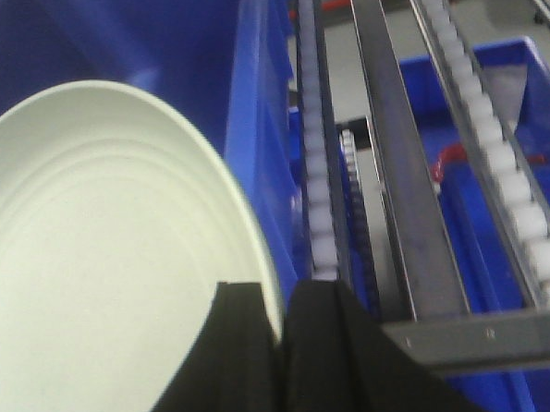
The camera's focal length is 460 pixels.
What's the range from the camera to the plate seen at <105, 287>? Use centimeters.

approx. 18.2 cm

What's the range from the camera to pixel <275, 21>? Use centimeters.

approx. 41.9 cm

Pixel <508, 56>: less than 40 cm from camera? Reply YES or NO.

NO

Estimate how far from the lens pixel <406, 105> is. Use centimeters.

approx. 45.7 cm

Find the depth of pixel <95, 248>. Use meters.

approx. 0.186 m

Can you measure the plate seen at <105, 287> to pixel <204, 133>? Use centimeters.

approx. 39.8 cm

